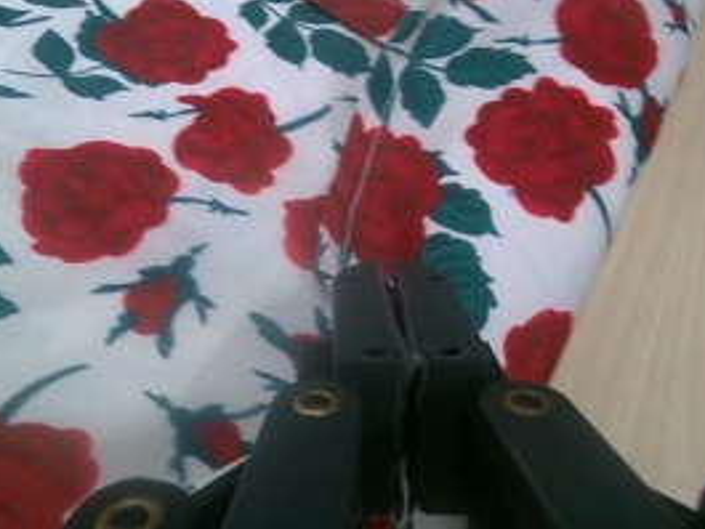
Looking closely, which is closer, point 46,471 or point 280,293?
point 46,471

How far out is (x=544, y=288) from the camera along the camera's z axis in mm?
128

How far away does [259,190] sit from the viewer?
0.13 m

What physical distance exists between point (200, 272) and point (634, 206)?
112mm

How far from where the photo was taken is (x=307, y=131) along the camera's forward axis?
5.49 inches

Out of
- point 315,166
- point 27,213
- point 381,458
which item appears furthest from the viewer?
point 315,166

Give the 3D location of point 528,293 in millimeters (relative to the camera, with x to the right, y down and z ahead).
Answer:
(38, 6, 126)

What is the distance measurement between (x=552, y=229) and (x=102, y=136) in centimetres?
10.3

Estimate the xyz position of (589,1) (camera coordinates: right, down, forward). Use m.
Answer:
(0.071, -0.080, 0.178)

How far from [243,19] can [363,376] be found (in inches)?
4.70

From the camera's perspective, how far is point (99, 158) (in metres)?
0.12

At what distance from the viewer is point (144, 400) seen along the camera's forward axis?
96 mm

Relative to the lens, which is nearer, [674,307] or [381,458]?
[381,458]

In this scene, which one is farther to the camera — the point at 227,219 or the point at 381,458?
the point at 227,219

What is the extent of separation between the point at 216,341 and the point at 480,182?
2.87 inches

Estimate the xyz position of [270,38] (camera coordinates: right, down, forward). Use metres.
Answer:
(-0.022, -0.060, 0.154)

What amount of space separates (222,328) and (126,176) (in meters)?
0.04

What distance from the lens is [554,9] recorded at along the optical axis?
17.4 cm

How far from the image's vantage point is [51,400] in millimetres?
92

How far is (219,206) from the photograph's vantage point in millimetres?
122

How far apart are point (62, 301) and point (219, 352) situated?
3.0 centimetres

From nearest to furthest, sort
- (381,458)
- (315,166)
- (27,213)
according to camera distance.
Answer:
1. (381,458)
2. (27,213)
3. (315,166)

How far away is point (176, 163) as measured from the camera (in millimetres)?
125
